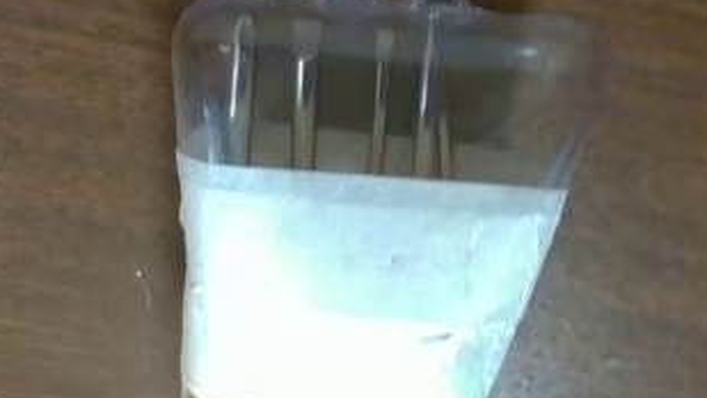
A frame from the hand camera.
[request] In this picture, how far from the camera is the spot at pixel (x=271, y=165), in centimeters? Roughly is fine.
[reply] 12 cm
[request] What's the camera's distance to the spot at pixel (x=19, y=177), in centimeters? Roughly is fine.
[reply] 15 cm
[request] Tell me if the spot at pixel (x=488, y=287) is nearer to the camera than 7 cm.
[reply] no
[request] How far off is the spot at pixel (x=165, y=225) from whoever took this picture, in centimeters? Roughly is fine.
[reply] 16 cm
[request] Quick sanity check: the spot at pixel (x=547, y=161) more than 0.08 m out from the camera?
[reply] yes
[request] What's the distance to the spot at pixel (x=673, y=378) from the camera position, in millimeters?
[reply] 182 mm
